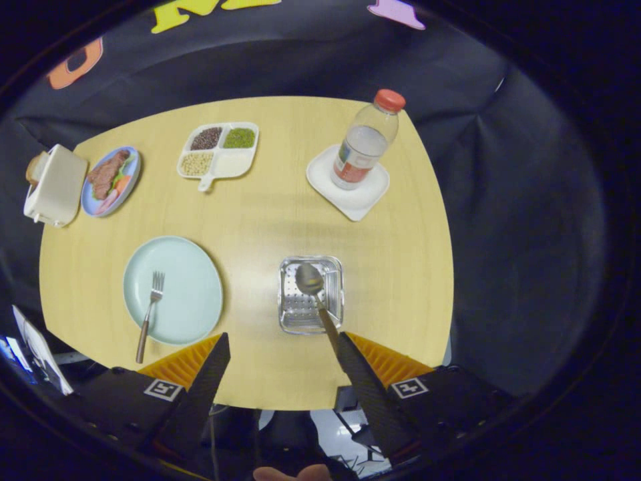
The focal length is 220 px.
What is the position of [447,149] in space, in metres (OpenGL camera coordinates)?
(0.539, 0.424, -0.691)

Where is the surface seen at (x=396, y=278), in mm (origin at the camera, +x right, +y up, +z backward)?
(129, -72, -343)

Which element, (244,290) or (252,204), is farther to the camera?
(252,204)

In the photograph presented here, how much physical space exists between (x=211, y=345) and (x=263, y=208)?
0.277 m

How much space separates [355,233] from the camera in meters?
0.353

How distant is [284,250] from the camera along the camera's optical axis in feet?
1.094

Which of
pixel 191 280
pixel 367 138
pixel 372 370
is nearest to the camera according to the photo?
pixel 372 370

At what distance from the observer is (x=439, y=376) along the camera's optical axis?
6.6 centimetres

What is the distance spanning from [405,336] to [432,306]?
0.254 feet

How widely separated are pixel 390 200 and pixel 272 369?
39.2 centimetres

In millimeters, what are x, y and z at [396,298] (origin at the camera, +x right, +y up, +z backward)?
(132, -109, -335)

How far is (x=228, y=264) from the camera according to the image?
317 millimetres

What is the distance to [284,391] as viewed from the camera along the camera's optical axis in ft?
0.899

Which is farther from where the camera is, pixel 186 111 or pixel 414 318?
pixel 186 111

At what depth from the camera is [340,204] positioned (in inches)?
14.10

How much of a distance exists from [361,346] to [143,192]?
48.3 cm

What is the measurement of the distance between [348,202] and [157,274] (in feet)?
1.179

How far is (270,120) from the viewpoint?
0.401m

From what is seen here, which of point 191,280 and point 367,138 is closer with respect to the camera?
point 367,138

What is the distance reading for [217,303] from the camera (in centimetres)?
28.7

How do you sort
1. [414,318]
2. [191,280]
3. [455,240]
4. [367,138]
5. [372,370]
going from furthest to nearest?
[455,240], [414,318], [191,280], [367,138], [372,370]

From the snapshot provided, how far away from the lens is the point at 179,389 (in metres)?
0.051

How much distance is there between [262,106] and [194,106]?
0.674 feet
